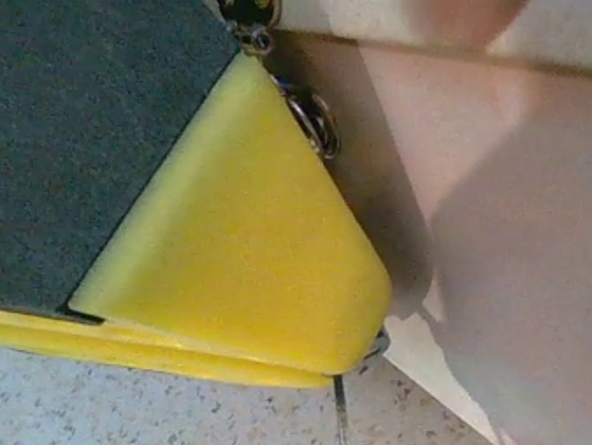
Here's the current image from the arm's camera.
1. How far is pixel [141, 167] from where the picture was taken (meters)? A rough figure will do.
0.08 meters.
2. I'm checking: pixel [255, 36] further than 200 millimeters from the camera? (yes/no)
no
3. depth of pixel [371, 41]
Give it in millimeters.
Looks like 88 millimeters.
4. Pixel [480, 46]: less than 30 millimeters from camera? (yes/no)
no
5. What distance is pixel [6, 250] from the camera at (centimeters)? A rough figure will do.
I'd say 8 centimeters.
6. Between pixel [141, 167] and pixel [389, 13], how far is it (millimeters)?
Straight line: 33 millimeters.
